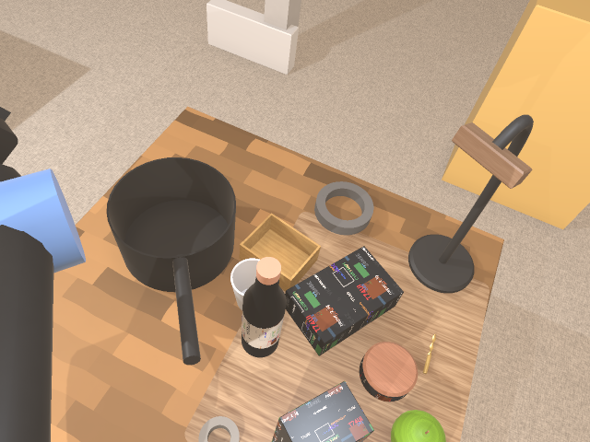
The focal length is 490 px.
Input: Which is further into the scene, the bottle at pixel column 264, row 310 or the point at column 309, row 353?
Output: The point at column 309, row 353
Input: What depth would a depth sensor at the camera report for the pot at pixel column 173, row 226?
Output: 87.9 cm
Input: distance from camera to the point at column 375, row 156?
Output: 210.2 cm
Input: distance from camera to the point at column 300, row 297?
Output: 76.3 cm
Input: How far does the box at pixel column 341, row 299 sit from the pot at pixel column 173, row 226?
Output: 33.3 cm
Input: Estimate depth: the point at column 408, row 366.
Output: 73.9 cm
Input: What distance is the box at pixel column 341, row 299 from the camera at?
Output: 76.9 cm
